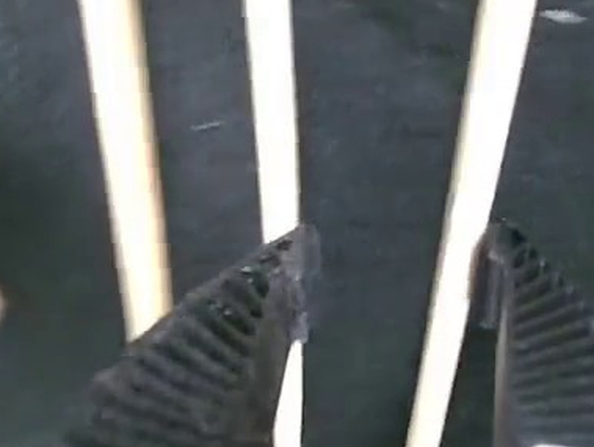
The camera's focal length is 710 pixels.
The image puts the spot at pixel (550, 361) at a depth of 9.6 cm.
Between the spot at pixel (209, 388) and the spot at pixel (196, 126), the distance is 4.8 cm.
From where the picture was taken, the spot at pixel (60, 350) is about 14.4 cm away.
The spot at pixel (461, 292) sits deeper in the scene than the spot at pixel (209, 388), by 3.3 cm.
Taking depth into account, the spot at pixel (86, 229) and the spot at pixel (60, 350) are 2.6 cm apart.
